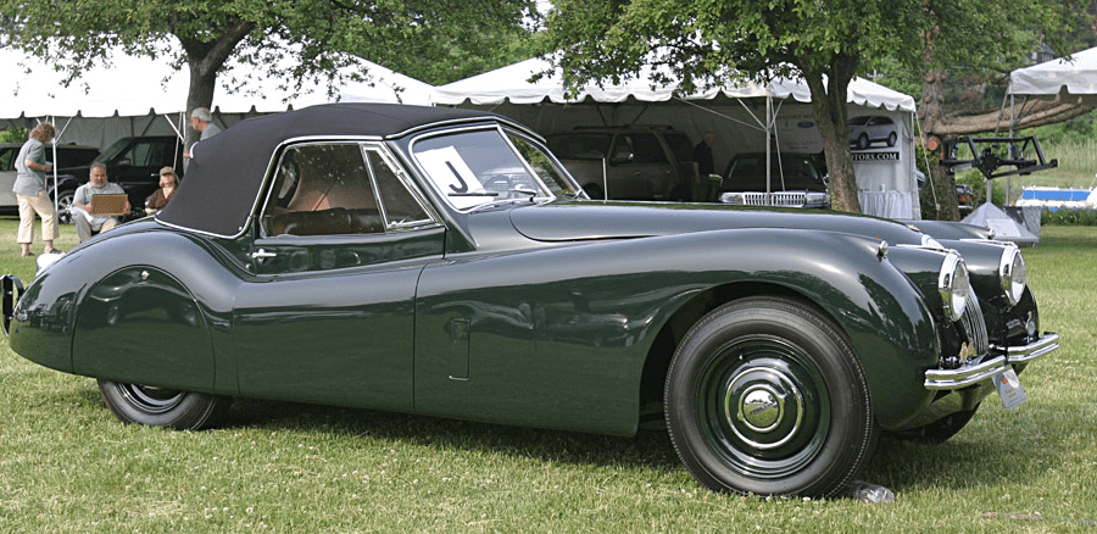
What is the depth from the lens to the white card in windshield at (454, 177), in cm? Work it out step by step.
Opposite edges: (414, 153), (493, 201)
True size across the view ≈ 40.1 cm
Size in the image = √((493 - 414)² + (201 - 153)²) = 92 px
Focal length ≈ 1140 px
Depth = focal length × true size / size in the image = 1140 × 40.1 / 92 = 496.9 cm
